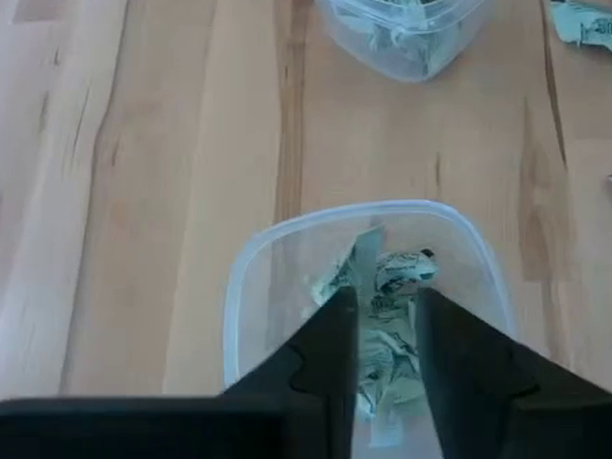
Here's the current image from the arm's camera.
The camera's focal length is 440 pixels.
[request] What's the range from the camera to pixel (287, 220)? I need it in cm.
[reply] around 20.4 centimetres
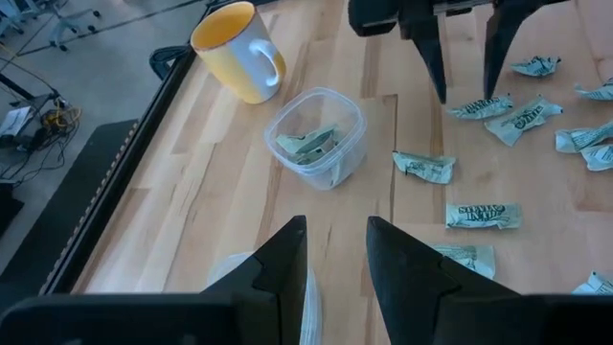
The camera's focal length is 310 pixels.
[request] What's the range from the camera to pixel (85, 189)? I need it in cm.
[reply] around 198.2 centimetres
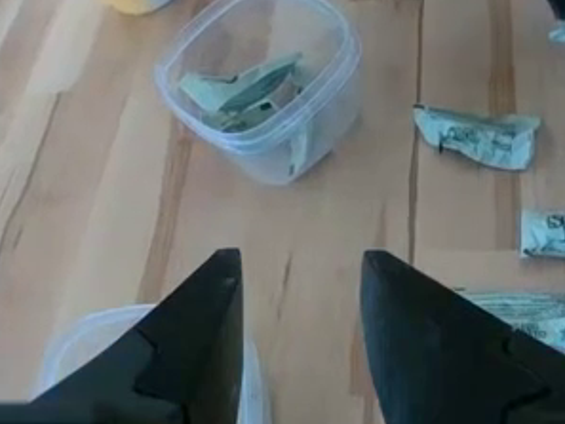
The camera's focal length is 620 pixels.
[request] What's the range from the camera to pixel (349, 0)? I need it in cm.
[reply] around 35.1 centimetres
